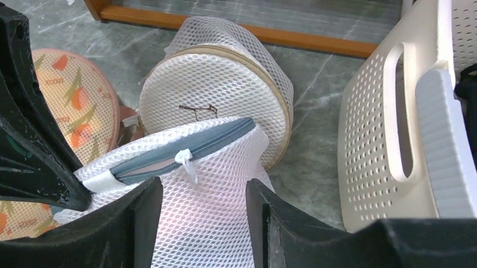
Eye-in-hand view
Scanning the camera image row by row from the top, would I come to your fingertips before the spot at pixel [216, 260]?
Yes

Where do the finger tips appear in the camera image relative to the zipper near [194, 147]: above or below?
Below

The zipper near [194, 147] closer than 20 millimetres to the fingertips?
No

